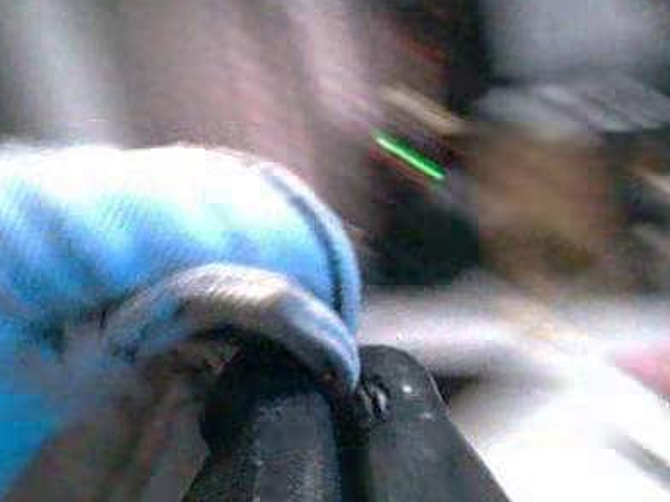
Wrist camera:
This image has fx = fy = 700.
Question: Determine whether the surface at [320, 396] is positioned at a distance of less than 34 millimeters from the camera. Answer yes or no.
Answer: No

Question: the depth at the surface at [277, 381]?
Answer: 74 millimeters

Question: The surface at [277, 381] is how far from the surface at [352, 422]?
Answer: 9 millimeters

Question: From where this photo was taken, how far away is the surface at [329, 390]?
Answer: 77 millimeters

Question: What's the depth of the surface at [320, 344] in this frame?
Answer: 78 millimeters

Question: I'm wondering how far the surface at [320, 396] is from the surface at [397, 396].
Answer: 8 millimeters

